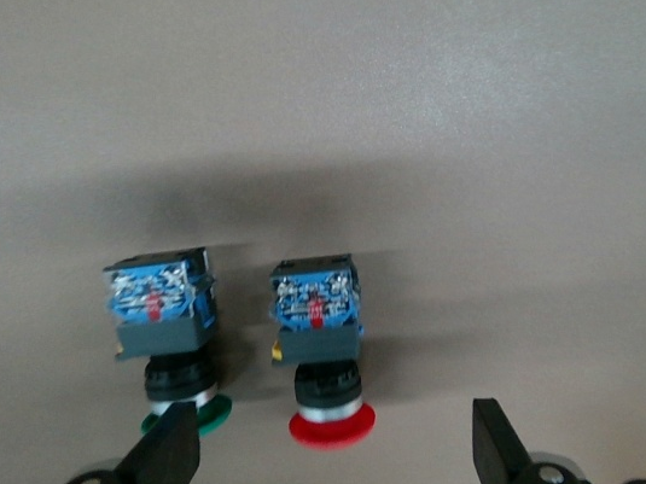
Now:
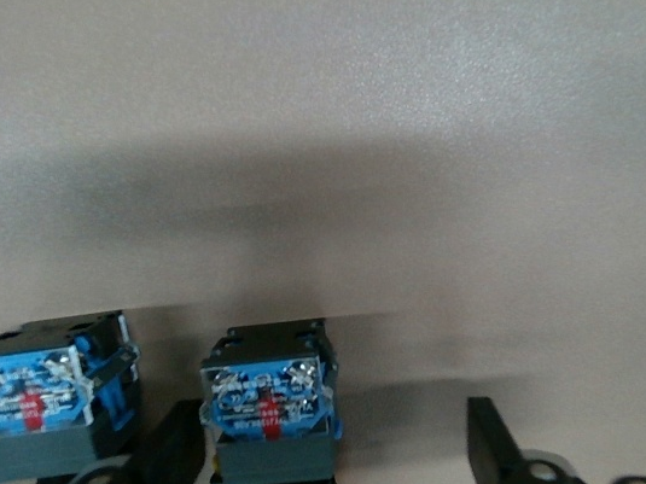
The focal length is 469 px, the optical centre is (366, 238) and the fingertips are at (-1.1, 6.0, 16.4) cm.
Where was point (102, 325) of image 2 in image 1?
[195, 253]
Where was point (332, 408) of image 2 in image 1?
[357, 312]
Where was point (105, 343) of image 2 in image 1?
[199, 264]
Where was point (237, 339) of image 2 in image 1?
[290, 264]
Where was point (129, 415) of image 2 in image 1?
[212, 319]
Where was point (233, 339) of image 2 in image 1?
[288, 264]
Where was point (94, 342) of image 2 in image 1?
[193, 263]
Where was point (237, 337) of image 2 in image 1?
[290, 263]
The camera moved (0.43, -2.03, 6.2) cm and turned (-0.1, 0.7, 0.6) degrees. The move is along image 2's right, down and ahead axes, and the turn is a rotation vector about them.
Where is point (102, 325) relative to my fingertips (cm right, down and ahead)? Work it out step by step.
Match in image 1: (195, 253)
Lens distortion: small
Corrected for the turn = (195, 253) rotated by (0.1, -0.7, -0.6) degrees = (189, 254)
Parallax in x = 189 - 102 = 87 px
Pixels from centre = 189 - 366 = -177 px
Depth = (focal length × move right - pixels from centre × move ahead) / parallax = (469 × 0.43 - (-177) × 6.2) / 87 = (201.67 - (-1097.4)) / 87 = 1299.07 / 87 = 14.9 cm
Right of the camera = (x - centre x) × depth / focal length = (102 - 366) × 14.9 / 469 = -8.4 cm
Down from the camera = (y - centre y) × depth / focal length = (325 - 238) × 14.9 / 469 = 2.8 cm
Offset = (right, down, depth) - fingertips = (-8.4, 2.8, 14.9) - (-1.1, 6.0, 16.4) = (-7.3, -3.2, -1.5) cm
Between the fingers? no
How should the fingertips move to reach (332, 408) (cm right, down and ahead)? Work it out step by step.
Match in image 1: (357, 312)
Lens distortion: small
Corrected for the turn = (357, 312) rotated by (0.1, -0.7, -0.6) degrees = (352, 311)
Parallax in y = 311 - 408 = -97 px
Pixels from centre = 311 - 238 = 73 px
Depth = (focal length × move down - pixels from centre × move ahead) / parallax = (469 × (-2.03) - 73 × 6.2) / (-97) = (-952.07 - 452.6) / (-97) = -1404.67 / (-97) = 14.5 cm
Right of the camera = (x - centre x) × depth / focal length = (332 - 366) × 14.5 / 469 = -1.1 cm
Down from the camera = (y - centre y) × depth / focal length = (408 - 238) × 14.5 / 469 = 5.3 cm
Offset = (right, down, depth) - fingertips = (-1.1, 5.3, 14.5) - (-1.1, 6.0, 16.4) = (0.0, -0.7, -1.9) cm
Between the fingers? yes
